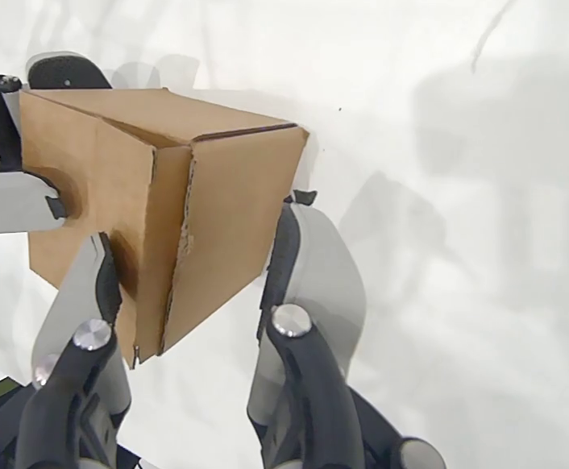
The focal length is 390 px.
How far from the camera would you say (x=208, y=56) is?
0.179 meters

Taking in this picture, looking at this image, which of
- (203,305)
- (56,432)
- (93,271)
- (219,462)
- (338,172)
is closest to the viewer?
(56,432)

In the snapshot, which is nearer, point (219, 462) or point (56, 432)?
point (56, 432)

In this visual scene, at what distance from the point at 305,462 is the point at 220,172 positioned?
8.6 cm

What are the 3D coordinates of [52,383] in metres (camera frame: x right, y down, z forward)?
(-0.045, 0.029, 0.067)

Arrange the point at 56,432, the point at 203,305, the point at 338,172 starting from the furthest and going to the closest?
1. the point at 338,172
2. the point at 203,305
3. the point at 56,432

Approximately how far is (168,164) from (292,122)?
0.271 feet

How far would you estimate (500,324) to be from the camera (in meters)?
0.163

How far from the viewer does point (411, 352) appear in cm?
18.2

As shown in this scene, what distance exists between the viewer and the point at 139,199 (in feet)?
0.338

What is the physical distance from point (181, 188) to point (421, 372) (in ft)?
0.449

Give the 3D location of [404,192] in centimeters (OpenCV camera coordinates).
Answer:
(4.5, -1.6, 16.3)

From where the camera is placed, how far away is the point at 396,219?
0.167 meters

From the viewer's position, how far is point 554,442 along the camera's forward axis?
167mm

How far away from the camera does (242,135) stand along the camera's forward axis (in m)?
0.128

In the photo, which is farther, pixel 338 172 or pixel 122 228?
pixel 338 172

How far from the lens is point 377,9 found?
14.7cm

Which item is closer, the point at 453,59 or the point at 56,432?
the point at 56,432

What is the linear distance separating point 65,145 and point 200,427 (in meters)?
0.224

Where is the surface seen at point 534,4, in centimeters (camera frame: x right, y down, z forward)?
(7.7, -7.1, 12.9)

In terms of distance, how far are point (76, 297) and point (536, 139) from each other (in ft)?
0.498

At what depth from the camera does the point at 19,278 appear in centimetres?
32.2

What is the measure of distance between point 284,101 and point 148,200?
0.092 meters
